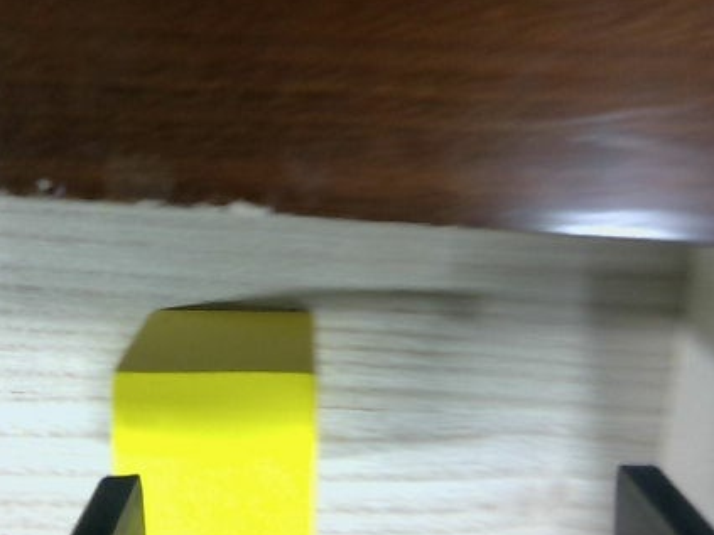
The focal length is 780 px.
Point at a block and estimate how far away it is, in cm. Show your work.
Pixel: (216, 453)
Edge pixels: (112, 431), (316, 431)
Span in the image = 316 - 112 = 204 px
Actual span ≈ 4.9 cm
Distance from the camera = focal length * actual span / span in the image = 780 * 4.9 / 204 = 18.7 cm
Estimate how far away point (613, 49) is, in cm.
14.0
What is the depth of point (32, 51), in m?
0.137
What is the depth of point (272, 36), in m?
0.138
